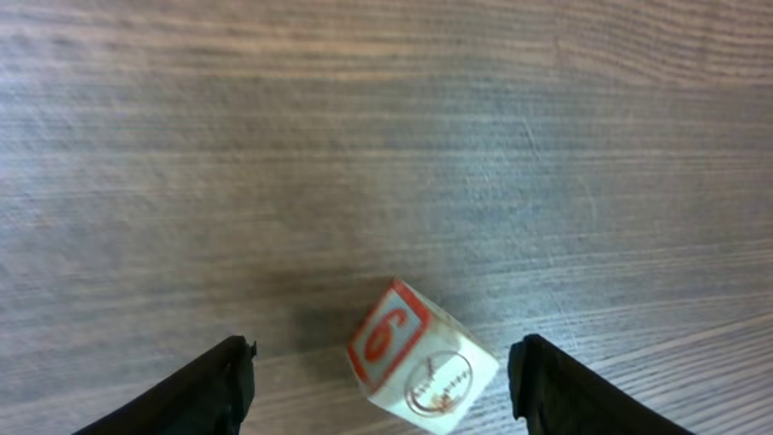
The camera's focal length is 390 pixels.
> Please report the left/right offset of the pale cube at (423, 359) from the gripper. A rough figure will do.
Approximately 1 cm to the right.
